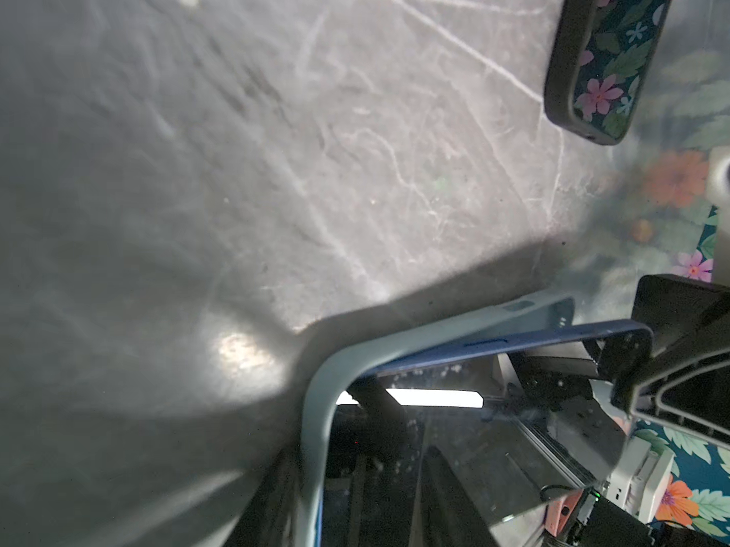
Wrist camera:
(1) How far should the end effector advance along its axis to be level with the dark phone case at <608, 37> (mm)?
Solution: 97
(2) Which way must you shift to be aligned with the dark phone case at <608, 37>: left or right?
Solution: right
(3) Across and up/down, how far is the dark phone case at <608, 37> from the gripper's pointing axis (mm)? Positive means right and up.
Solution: [99, 106]
